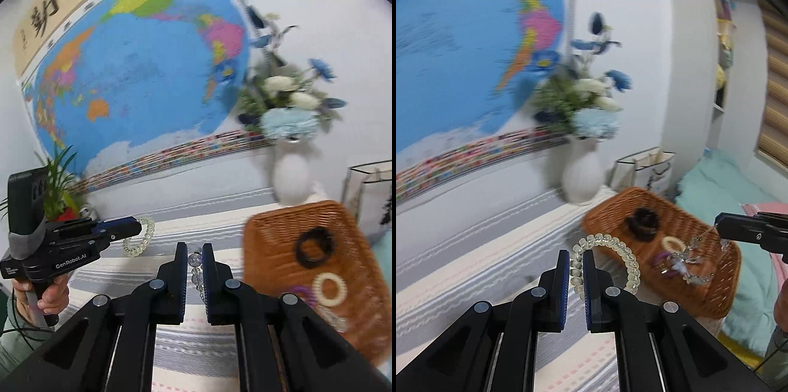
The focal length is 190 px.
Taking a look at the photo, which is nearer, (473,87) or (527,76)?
(473,87)

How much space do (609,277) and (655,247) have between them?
27.0 centimetres

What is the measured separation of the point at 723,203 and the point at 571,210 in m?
0.551

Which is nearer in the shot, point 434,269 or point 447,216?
point 434,269

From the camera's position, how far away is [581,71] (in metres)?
0.342

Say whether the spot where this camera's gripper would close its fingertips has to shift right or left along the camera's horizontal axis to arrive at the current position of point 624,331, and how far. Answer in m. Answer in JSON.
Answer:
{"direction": "right", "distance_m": 0.023}

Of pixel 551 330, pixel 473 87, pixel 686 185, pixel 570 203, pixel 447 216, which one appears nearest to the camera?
pixel 551 330

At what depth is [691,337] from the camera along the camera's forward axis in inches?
1.94

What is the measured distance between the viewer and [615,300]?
7.0cm

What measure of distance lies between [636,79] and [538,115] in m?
0.407

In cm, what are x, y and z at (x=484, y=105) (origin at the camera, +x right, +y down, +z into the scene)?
(-19.4, -17.2, 27.3)

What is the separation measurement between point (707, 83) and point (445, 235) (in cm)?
103.1

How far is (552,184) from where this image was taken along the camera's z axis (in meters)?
0.489

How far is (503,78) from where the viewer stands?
0.272 metres

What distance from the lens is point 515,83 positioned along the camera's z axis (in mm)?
295

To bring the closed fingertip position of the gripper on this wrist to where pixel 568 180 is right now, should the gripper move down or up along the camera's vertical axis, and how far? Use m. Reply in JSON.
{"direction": "up", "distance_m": 0.077}

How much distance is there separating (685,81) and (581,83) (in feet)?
2.030

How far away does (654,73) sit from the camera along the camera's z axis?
1.923ft

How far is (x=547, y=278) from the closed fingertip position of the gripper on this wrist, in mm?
39

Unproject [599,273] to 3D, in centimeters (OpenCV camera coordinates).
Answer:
(0.4, 4.2, 9.4)

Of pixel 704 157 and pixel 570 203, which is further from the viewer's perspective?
pixel 704 157

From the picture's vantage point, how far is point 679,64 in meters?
0.611

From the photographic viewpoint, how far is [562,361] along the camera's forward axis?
172mm

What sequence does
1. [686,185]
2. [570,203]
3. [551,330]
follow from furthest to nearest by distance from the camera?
[686,185] → [570,203] → [551,330]

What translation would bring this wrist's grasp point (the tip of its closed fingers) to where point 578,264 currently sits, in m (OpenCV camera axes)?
(0.002, 0.005, -0.007)

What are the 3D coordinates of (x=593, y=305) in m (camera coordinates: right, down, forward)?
(0.001, 0.047, 0.070)

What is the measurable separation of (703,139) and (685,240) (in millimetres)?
588
